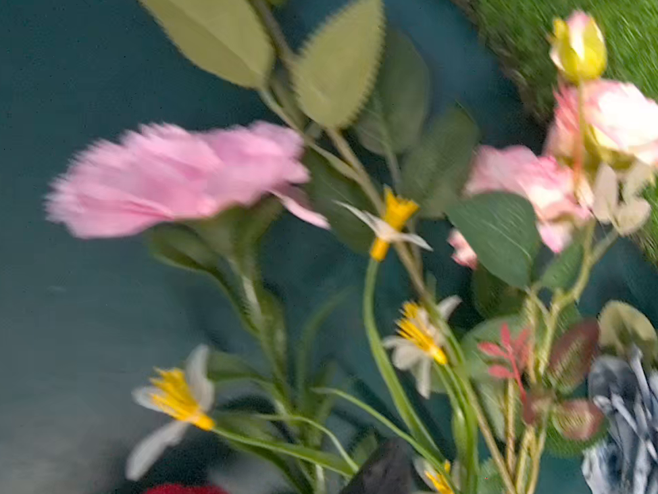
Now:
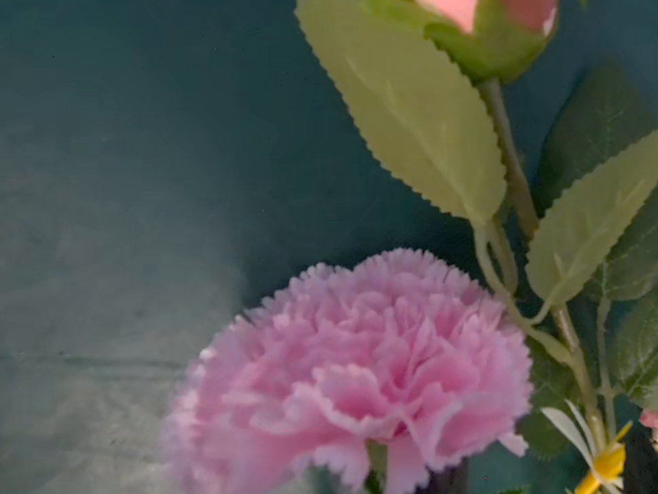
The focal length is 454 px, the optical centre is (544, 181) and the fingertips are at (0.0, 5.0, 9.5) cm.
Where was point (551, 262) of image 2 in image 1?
[314, 95]
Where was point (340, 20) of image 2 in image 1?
out of view
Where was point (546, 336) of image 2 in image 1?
[328, 153]
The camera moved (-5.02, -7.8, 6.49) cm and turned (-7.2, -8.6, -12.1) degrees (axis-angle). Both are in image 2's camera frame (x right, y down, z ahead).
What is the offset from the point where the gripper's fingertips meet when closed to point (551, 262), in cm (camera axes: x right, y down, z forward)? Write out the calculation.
Match in image 1: (314, 95)
Lens distortion: small
Without the rotation = (314, 95) rotated by (7.2, 8.6, 12.1) degrees = (415, 2)
Parallax in y = 2 - 262 = -260 px
Pixels from centre = 2 - 181 = -179 px
Depth = (focal length * move down - pixels from centre * move ahead) / parallax = (454 * (-7.8) - (-179) * 6.49) / (-260) = (-3541.2 - (-1161.71)) / (-260) = -2379.49 / (-260) = 9.2 cm
Right of the camera = (x - centre x) * depth / focal length = (551 - 544) * 9.2 / 454 = 0.1 cm
Down from the camera = (y - centre y) * depth / focal length = (262 - 181) * 9.2 / 454 = 1.6 cm
Offset = (right, down, depth) - fingertips = (0.1, 1.6, 9.2) - (0.0, 5.0, 9.5) = (0.1, -3.4, -0.3) cm
Would the fingertips close on that exact spot? no
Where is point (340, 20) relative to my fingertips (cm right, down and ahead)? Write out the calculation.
Match in image 1: out of view, so can't triangulate
Depth by eye ≈ 8.8 cm
Right of the camera ≈ -3.9 cm
Down from the camera ≈ -2.9 cm
Offset = (right, down, depth) - fingertips = (-3.9, -2.9, 8.8) - (0.0, 5.0, 9.5) = (-3.9, -7.9, -0.7) cm
Would the fingertips close on that exact spot? no
